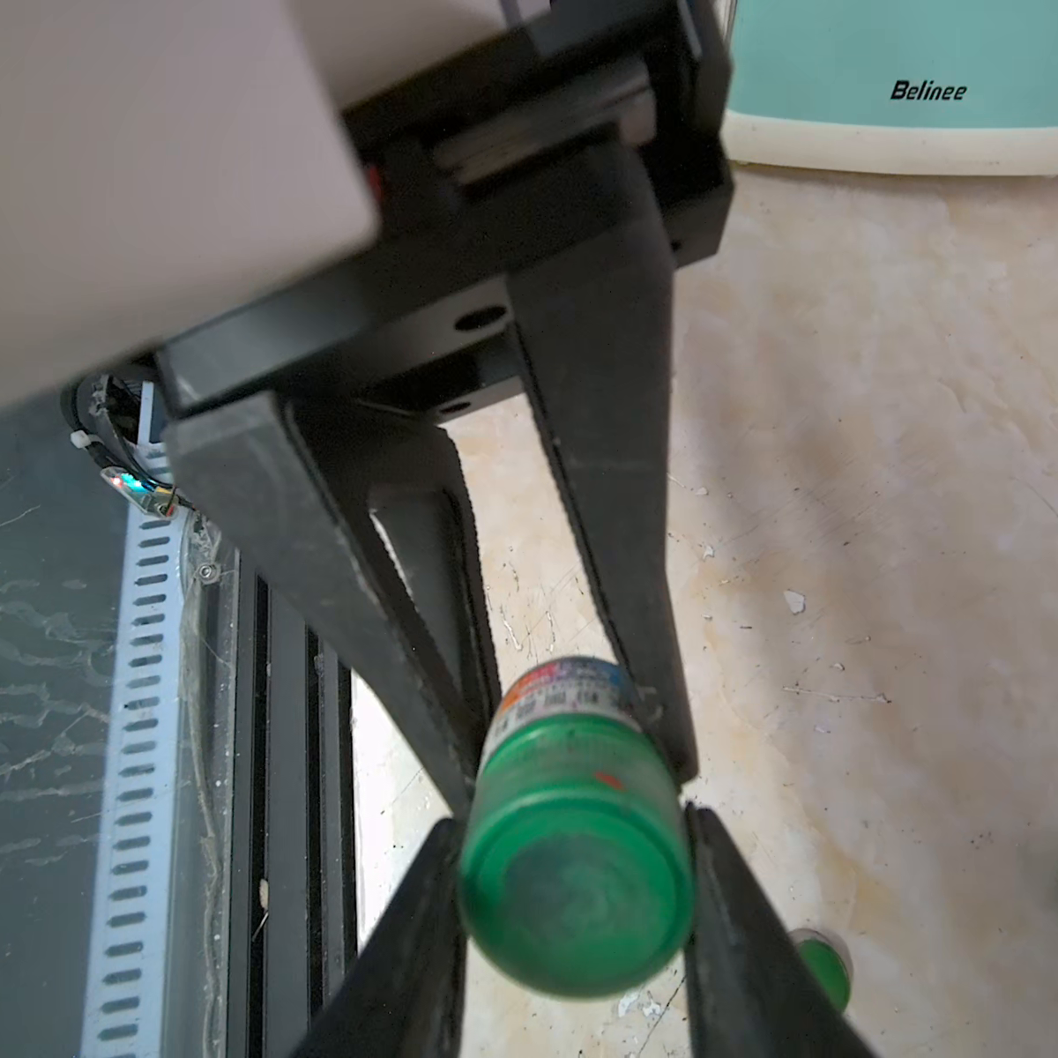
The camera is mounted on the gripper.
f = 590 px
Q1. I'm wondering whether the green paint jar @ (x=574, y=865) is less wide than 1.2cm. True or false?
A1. False.

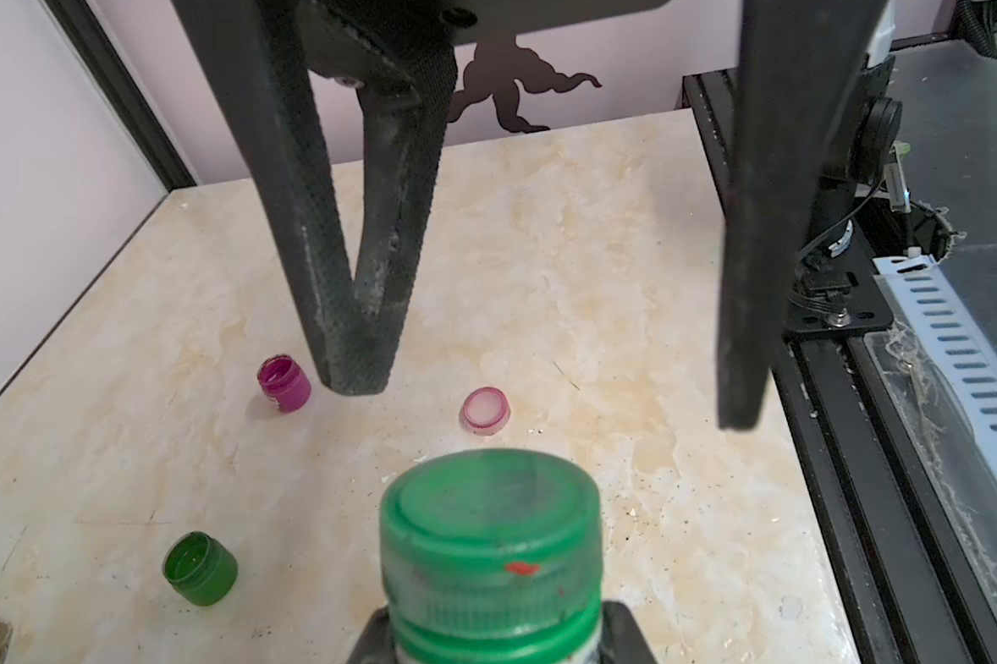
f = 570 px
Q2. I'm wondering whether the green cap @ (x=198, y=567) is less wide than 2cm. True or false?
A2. False.

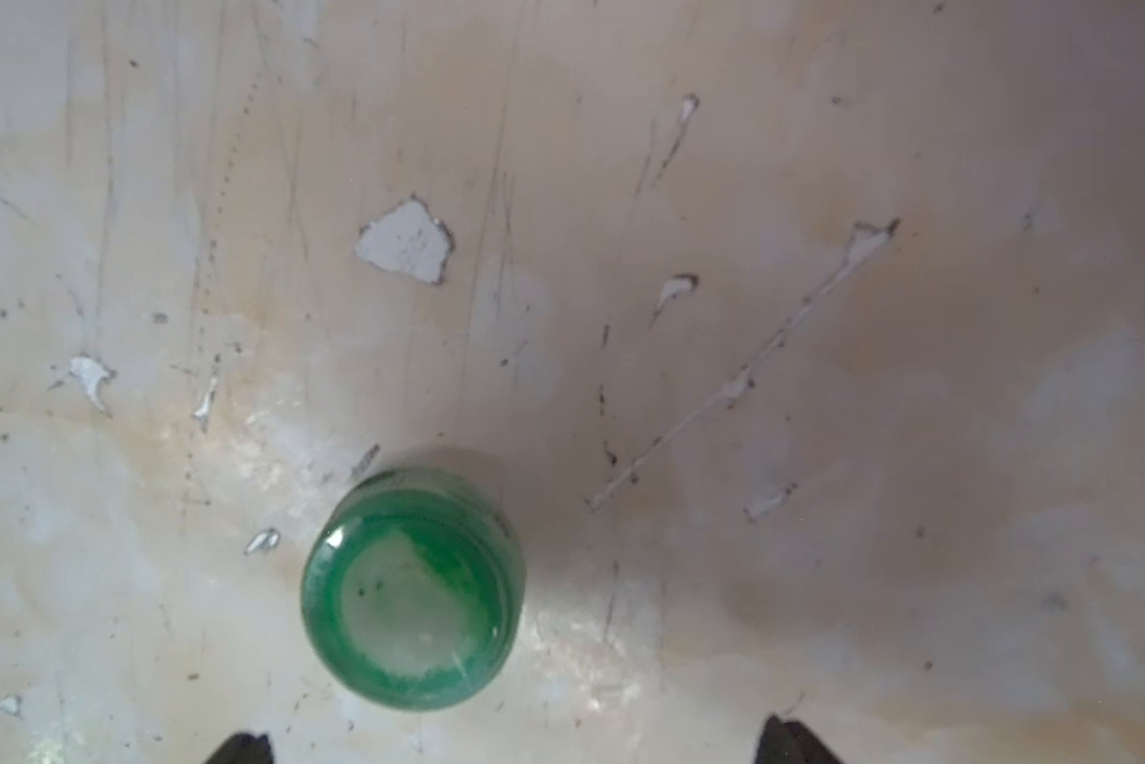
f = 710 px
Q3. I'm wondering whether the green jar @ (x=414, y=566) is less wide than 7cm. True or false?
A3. True.

